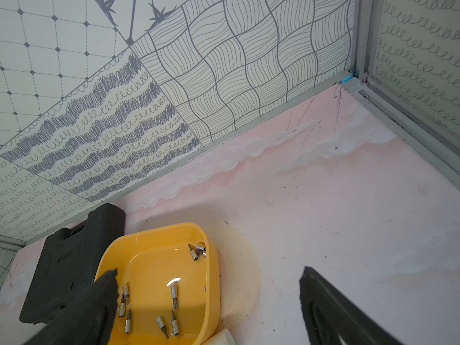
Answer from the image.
Sideways distance, fingertips to the shallow yellow plastic storage box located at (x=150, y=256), in mm?
Answer: Left: 120 mm
How far ahead along the tool axis is the shallow yellow plastic storage box from the TCP, in mm?
Answer: 223 mm
